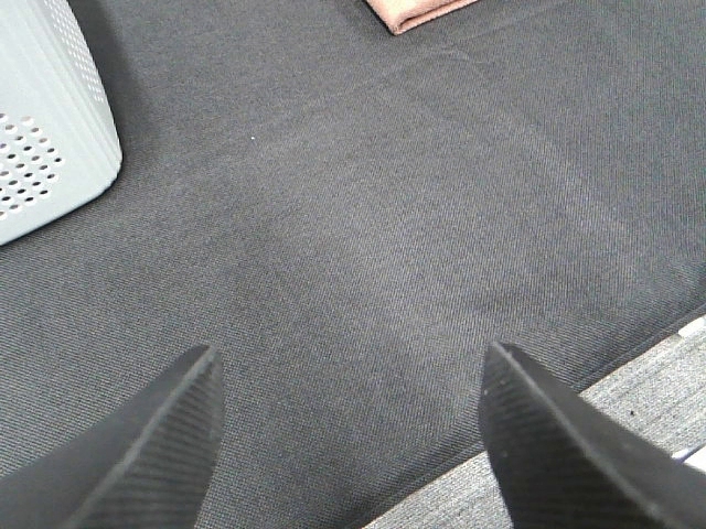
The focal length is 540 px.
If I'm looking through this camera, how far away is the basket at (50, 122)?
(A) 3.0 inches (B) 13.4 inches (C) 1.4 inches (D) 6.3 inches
(B)
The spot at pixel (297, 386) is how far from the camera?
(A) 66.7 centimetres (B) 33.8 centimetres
(B)
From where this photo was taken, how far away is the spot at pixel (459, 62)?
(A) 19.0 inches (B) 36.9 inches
(A)
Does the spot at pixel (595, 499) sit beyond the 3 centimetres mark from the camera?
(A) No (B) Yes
(B)
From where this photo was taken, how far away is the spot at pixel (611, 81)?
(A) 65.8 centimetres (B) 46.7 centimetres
(B)
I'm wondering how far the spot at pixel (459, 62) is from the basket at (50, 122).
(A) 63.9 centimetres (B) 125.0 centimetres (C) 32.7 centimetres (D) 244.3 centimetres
(C)
